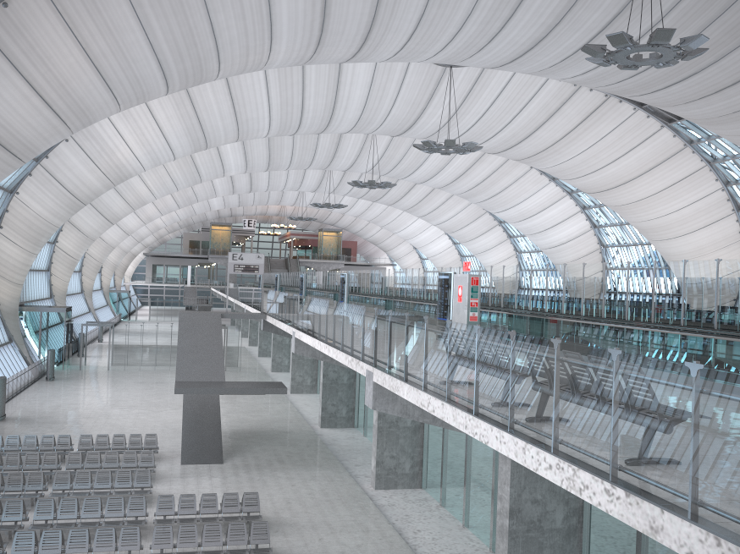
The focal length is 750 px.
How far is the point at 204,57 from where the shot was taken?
93.0 feet

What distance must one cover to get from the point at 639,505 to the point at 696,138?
4711cm

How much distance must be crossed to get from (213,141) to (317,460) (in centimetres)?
2670

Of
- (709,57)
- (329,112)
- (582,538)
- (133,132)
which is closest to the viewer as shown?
(582,538)

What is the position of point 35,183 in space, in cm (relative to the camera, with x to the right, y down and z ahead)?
(-1853, -515, 4175)

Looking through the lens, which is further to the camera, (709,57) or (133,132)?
(133,132)

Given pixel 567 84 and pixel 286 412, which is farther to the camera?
pixel 567 84

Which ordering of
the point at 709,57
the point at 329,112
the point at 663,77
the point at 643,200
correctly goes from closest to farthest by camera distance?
the point at 709,57 < the point at 663,77 < the point at 329,112 < the point at 643,200

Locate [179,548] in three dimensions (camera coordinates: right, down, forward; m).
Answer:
(-4.51, 6.45, 17.87)

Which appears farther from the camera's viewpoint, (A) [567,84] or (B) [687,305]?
(A) [567,84]

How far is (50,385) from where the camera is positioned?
42.5 m

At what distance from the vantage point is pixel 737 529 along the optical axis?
15.0ft

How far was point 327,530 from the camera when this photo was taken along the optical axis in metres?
19.5

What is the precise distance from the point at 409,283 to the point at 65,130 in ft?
50.0

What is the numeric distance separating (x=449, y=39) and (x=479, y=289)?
54.1 feet

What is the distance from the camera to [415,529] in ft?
66.0

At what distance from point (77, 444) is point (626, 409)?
26479 mm

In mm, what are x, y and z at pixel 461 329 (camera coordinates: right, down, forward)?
(1133, 647, 9244)

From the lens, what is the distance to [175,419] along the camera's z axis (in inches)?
1335

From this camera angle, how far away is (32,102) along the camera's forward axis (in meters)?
25.9

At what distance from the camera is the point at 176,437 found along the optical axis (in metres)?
30.0

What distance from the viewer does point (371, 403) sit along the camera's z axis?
1357 centimetres

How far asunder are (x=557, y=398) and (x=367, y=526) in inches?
566
